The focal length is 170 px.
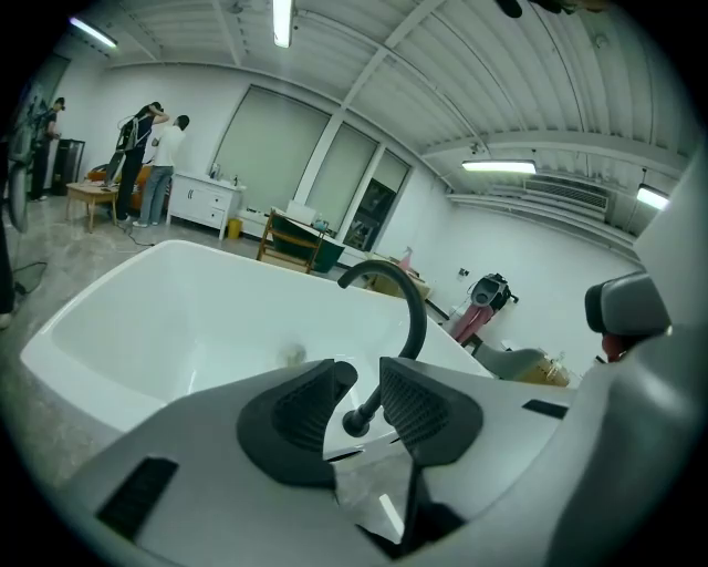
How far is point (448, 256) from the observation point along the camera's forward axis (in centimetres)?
347.0

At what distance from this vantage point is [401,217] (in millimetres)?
3285

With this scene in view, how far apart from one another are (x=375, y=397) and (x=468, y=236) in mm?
3895

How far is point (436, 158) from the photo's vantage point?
2.614 m

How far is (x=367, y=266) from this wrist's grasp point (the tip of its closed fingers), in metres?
0.202

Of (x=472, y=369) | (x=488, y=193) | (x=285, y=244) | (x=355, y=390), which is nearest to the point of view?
(x=472, y=369)

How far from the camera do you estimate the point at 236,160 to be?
1.966m

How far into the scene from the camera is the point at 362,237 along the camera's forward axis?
343.2 cm

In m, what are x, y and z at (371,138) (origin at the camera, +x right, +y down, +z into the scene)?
(0.288, -2.645, 2.548)

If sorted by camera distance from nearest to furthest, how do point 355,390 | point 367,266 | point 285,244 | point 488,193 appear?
1. point 367,266
2. point 355,390
3. point 285,244
4. point 488,193

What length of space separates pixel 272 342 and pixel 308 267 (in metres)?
1.382

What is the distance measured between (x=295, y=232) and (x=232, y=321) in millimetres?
1667

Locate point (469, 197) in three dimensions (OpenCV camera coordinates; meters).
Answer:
(2.306, -1.694, 2.796)

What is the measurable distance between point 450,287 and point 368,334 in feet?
9.741

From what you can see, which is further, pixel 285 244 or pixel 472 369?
pixel 285 244

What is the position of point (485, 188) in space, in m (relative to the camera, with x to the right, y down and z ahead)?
(2.652, -1.897, 2.661)

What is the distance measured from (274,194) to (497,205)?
3.941 m

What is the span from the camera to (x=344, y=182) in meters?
2.812

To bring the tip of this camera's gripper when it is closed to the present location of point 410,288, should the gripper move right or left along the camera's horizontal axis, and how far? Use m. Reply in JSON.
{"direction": "right", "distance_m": 0.071}

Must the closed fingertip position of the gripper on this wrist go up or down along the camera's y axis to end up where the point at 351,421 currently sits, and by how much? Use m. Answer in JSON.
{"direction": "down", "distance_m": 0.201}

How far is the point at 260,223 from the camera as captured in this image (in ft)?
8.120

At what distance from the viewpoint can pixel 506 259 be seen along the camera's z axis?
238.5 cm

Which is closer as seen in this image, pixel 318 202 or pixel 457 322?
pixel 457 322

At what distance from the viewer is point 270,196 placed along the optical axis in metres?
2.460

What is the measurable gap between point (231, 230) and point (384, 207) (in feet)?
9.248

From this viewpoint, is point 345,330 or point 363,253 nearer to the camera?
point 345,330

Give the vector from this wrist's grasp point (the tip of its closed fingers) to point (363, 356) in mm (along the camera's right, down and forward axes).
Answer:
(43, 444, 943)
